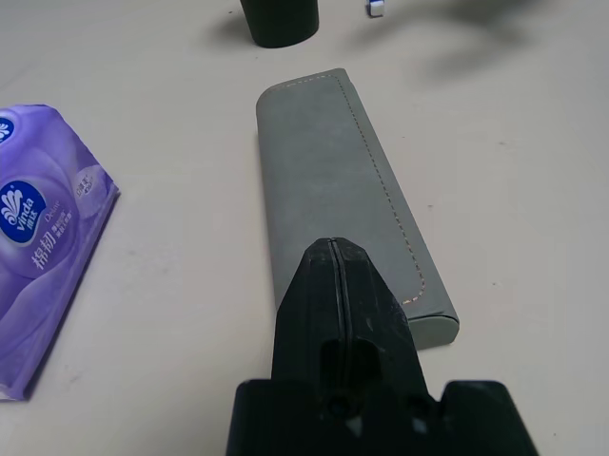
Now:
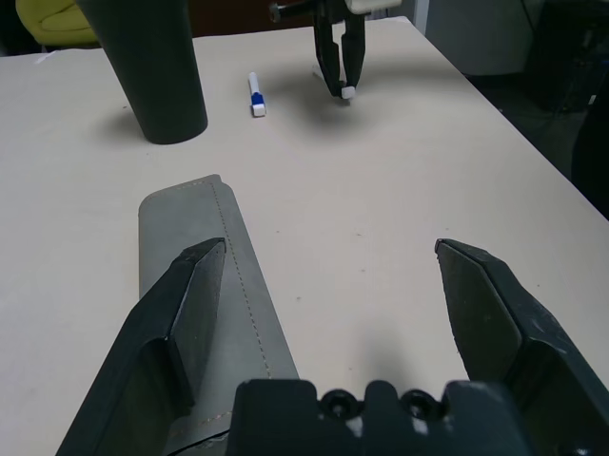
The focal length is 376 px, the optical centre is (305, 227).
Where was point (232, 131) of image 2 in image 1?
[347, 33]
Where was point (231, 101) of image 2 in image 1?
[344, 2]
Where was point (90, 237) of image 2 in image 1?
[206, 136]
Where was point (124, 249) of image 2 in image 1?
[240, 148]
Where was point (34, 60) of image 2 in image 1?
out of view
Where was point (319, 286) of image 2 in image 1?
[460, 195]
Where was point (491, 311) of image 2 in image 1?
on the gripper
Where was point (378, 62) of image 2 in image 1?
out of view
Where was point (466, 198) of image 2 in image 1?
out of view
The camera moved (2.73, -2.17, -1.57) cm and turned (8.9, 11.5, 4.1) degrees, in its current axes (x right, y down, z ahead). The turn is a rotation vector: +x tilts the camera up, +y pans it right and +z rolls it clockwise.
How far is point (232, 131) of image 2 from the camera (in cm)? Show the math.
Match in image 1: (347, 33)
Lens distortion: small
With the camera's turn undone = (347, 33) rotated by (-8.9, -11.5, -4.1) degrees = (260, 102)
Parallax in y = 102 - 131 = -29 px
Pixels from centre = 102 - 227 = -125 px
Depth = (focal length · move down - pixels from centre · move ahead) / parallax = (376 · (-2.17) - (-125) · (-1.57)) / (-29) = (-815.92 - 196.25) / (-29) = -1012.17 / (-29) = 34.9 cm
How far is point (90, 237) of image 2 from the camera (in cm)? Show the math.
Match in image 1: (206, 136)
Lens distortion: small
With the camera's turn undone = (206, 136) rotated by (-8.9, -11.5, -4.1) degrees = (118, 202)
Parallax in y = 202 - 237 = -35 px
Pixels from centre = 202 - 227 = -25 px
Depth = (focal length · move down - pixels from centre · move ahead) / parallax = (376 · (-2.17) - (-25) · (-1.57)) / (-35) = (-815.92 - 39.25) / (-35) = -855.17 / (-35) = 24.4 cm
